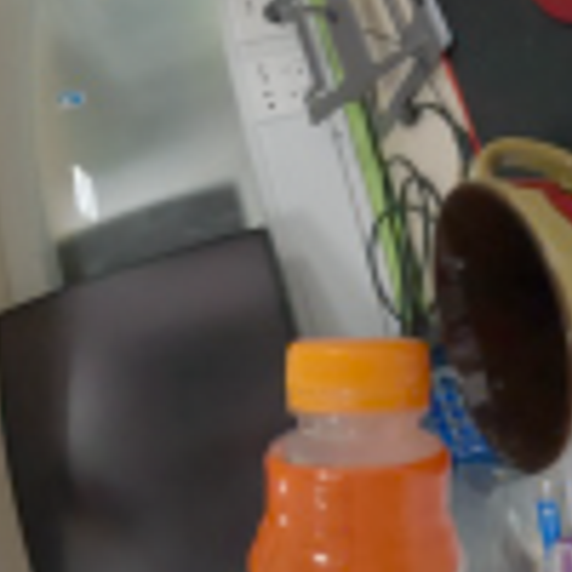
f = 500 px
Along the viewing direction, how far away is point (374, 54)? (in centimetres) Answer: Approximately 44.6 centimetres.
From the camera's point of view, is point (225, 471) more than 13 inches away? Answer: yes
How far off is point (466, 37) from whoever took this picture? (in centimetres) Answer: The camera is 29.9 centimetres from point (466, 37).
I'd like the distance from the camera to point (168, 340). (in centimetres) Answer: 47.3 centimetres, roughly.
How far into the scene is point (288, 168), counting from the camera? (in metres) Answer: That's 0.564 metres.
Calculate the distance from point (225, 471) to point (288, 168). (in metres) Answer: ~0.335 metres
